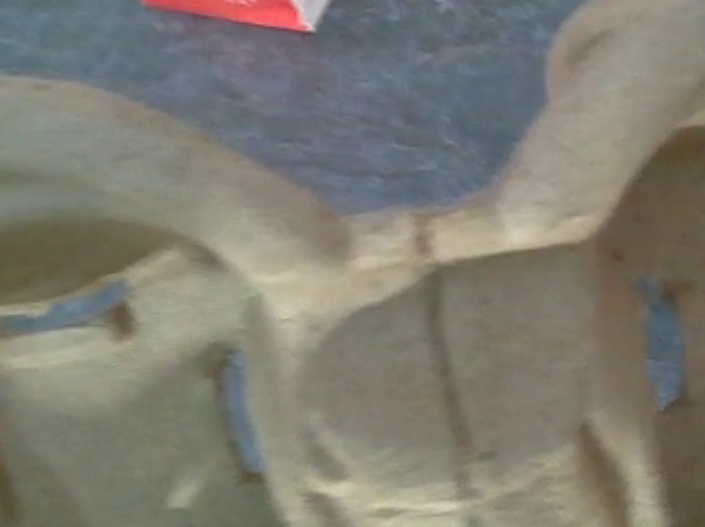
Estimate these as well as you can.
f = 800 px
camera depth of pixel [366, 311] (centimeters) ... 6.9
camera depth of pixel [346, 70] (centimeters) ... 40.4
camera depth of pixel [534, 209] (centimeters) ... 6.6
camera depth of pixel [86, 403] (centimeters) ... 11.4
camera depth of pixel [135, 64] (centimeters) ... 45.0
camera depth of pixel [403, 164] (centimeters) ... 37.2
